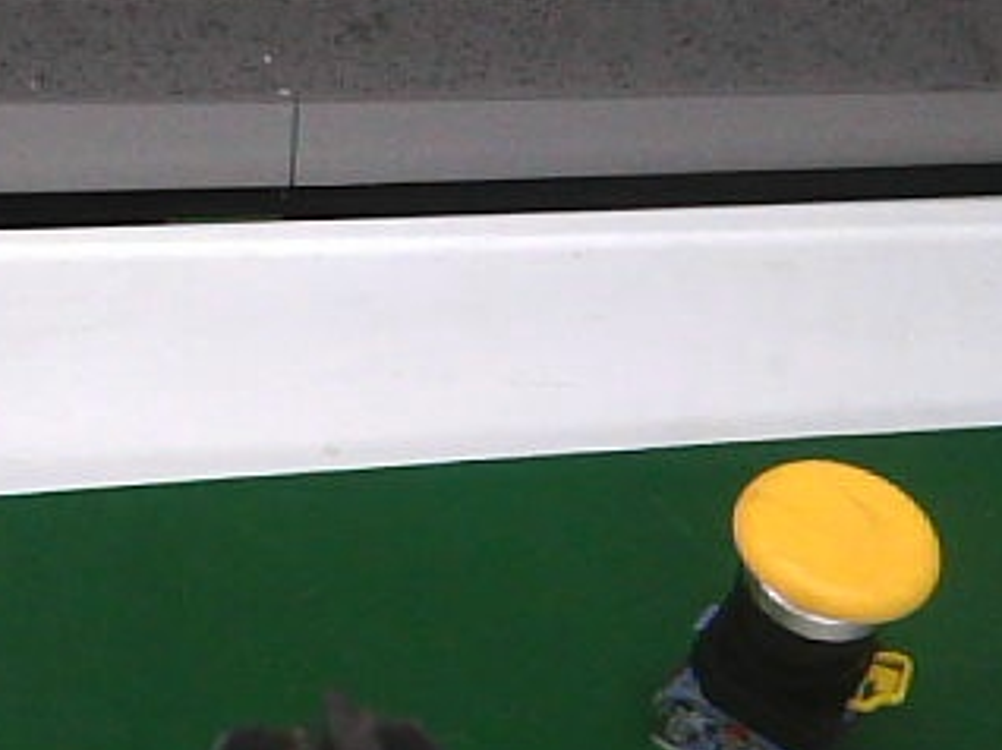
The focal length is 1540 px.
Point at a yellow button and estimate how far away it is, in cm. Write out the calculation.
Location: (830, 534)
Endpoints: (735, 542), (937, 542)
Size in the image = 937 - 735 = 202 px
Physical size ≈ 3.7 cm
Distance = focal length · physical size / size in the image = 1540 · 3.7 / 202 = 28.2 cm
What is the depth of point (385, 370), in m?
0.521
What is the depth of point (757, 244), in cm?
57.7
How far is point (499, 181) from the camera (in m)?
0.581
